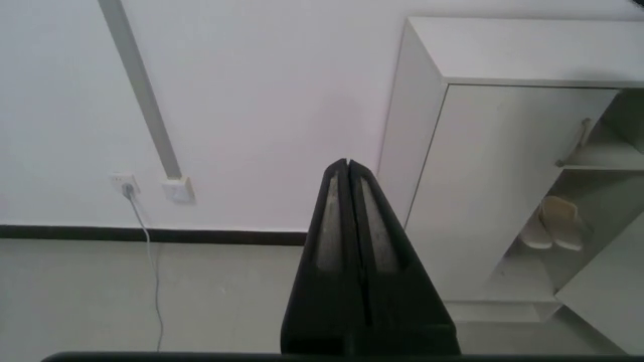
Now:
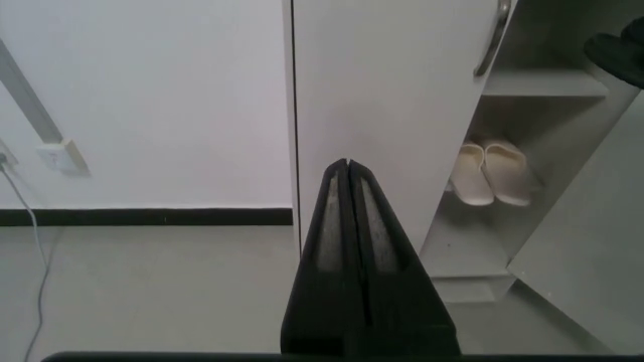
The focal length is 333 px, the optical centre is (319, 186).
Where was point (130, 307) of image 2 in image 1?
[232, 316]
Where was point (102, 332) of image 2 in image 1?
[212, 336]
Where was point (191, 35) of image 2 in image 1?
[309, 104]
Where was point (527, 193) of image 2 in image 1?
[580, 240]
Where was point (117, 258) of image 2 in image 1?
[214, 273]
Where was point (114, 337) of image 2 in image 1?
[223, 341]
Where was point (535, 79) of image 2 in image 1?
[596, 157]
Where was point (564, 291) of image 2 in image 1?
[606, 319]
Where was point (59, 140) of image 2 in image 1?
[179, 177]
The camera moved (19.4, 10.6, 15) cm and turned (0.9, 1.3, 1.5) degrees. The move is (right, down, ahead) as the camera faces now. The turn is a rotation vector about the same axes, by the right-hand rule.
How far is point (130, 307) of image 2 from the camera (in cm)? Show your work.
Same point in image 1: (232, 316)
Lens distortion: small
With the camera's turn undone = (232, 316) rotated by (-0.9, -1.3, -1.5) degrees = (227, 325)
Disparity in x = 227 - 130 = 97 px
Pixels from centre = 227 - 319 = -92 px
Depth = (focal length · move right - pixels from centre · move ahead) / disparity = (333 · 19.4 - (-92) · 15) / 97 = (6460.2 - (-1380)) / 97 = 7840.2 / 97 = 80.8 cm
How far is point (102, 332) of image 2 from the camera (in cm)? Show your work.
Same point in image 1: (212, 336)
Lens distortion: small
With the camera's turn undone = (212, 336) rotated by (-0.9, -1.3, -1.5) degrees = (207, 346)
Disparity in x = 207 - 102 = 105 px
Pixels from centre = 207 - 319 = -112 px
Depth = (focal length · move right - pixels from centre · move ahead) / disparity = (333 · 19.4 - (-112) · 15) / 105 = (6460.2 - (-1680)) / 105 = 8140.2 / 105 = 77.5 cm
